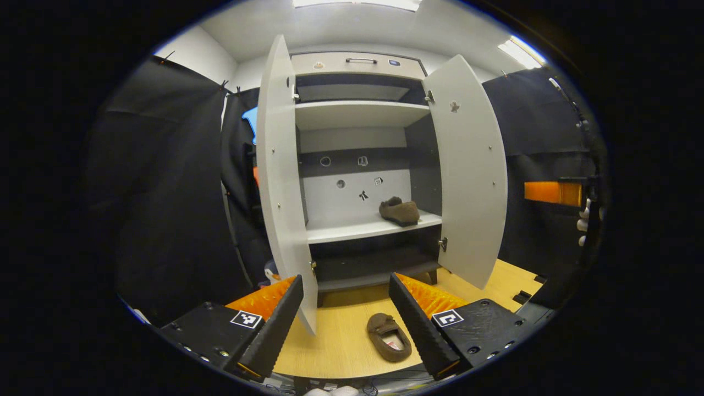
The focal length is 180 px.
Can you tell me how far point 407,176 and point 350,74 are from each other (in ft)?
1.93

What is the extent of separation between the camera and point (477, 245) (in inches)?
15.33

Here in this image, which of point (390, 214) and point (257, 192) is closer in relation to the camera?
point (390, 214)

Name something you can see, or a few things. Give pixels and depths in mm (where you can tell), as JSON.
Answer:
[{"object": "shoe cabinet", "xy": [357, 115], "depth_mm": 593}, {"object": "handle", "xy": [360, 60]}]

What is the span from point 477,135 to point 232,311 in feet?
1.83

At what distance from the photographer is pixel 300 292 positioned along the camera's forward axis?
0.431 feet

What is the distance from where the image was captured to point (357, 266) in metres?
0.65

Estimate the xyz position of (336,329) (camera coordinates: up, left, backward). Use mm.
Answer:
(-470, 47, -418)

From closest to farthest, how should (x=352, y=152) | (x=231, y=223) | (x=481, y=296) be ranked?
(x=481, y=296) → (x=352, y=152) → (x=231, y=223)

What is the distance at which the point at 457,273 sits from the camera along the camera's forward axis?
46.8 centimetres

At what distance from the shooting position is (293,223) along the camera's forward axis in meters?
0.35

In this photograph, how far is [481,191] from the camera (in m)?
0.37

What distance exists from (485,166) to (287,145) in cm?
48.6

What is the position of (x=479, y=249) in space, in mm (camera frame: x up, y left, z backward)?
(-157, -361, -377)

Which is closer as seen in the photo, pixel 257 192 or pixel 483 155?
pixel 483 155

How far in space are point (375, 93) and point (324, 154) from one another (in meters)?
0.41

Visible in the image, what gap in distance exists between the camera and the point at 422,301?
0.09 m

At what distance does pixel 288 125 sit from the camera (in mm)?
368
